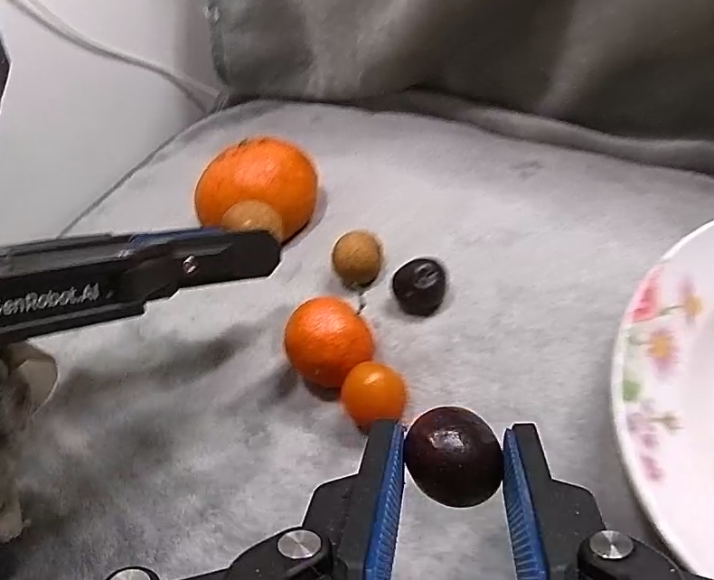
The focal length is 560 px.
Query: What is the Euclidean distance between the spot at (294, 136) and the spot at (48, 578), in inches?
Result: Between the spot at (294, 136) and the spot at (48, 578), the distance is 13.4 in.
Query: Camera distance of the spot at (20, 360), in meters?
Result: The distance between the lens and the spot at (20, 360) is 0.183 m.
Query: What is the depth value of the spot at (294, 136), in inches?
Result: Seen from the camera, the spot at (294, 136) lies at a depth of 16.4 in.
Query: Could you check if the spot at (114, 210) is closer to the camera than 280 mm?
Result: No.
